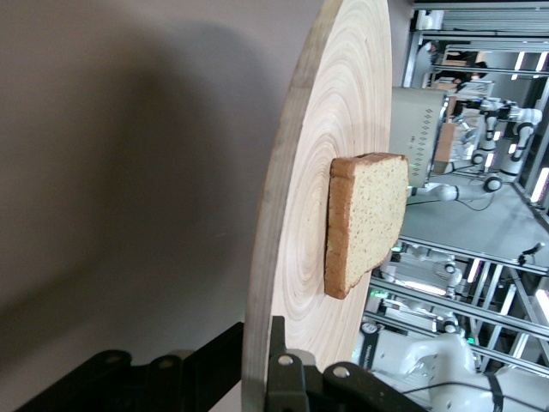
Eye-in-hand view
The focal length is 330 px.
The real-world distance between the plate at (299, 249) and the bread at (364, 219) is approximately 63 millimeters.
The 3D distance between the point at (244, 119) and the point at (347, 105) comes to 133 millimeters.
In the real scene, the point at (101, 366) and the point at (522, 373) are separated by 1024 millimeters, point to point.
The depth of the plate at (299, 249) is 186 millimeters.
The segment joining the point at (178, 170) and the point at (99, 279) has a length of 91 millimeters.
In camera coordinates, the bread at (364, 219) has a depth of 226 millimeters.
